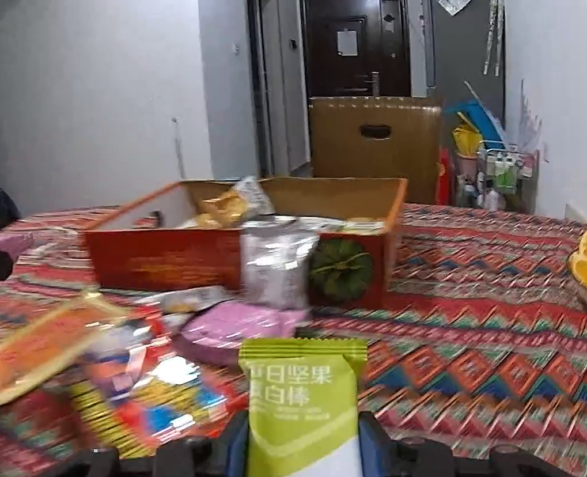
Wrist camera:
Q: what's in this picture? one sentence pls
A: A wrist camera view of a patterned tabletop with packaged snacks and an open red box, in a room with a dark door at the back.
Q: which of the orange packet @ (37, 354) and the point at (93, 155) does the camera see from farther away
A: The more distant is the point at (93, 155).
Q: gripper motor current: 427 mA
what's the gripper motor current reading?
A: 427 mA
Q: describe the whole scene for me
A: A table with a colorful zigzag-patterned cloth holds an open red box and a scatter of snack packages, with a green and white wrapper with Chinese text up close between the gripper's jaws. Behind the table are a brown chair back with a slot in it, pale walls and a dark door with a paper stuck on it. A rack of bottles and cleaning items stands by the right wall.
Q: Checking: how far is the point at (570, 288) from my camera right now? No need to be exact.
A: Close to 38 centimeters.
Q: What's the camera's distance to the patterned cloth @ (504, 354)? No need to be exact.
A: 29 centimeters.
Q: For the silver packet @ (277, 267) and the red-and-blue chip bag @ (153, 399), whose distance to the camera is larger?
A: The silver packet is the farther one.
